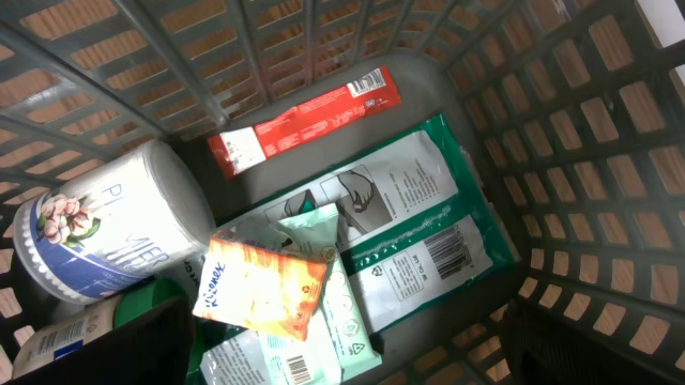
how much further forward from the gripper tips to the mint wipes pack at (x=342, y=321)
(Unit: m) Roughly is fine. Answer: 0.11 m
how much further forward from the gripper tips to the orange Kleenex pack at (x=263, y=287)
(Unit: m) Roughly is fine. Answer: 0.09 m
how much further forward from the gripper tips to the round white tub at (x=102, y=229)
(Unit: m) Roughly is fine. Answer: 0.09 m
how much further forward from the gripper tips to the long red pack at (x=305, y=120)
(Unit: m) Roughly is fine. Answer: 0.20 m
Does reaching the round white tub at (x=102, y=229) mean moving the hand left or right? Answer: Left
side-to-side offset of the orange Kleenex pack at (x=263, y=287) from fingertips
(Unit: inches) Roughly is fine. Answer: Left: 2 in
